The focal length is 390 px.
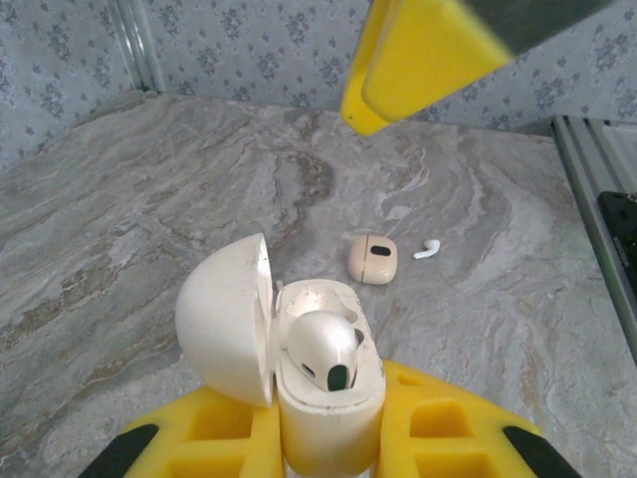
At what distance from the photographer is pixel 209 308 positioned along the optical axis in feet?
0.216

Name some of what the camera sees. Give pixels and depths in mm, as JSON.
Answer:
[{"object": "table", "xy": [149, 199], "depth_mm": 456}, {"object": "charging case", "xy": [333, 403], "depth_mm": 63}]

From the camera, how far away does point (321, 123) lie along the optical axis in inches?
23.32

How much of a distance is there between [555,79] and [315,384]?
66.1 cm

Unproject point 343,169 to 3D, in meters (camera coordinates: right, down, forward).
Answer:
(0.035, -0.089, 0.503)

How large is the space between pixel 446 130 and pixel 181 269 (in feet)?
1.404

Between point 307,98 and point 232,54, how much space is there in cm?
14.8

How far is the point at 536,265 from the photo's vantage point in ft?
1.265

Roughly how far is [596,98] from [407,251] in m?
0.421

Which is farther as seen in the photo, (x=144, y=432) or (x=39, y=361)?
(x=39, y=361)

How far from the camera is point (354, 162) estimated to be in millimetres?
515

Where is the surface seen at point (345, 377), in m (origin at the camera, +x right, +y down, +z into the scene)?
(0.005, 0.024, 0.066)

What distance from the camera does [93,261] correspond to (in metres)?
0.384

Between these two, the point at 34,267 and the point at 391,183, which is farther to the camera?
the point at 391,183

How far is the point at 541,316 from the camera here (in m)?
0.342

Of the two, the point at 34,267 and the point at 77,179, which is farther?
the point at 77,179

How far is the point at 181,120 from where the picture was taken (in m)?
0.596

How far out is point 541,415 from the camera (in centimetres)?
27.9
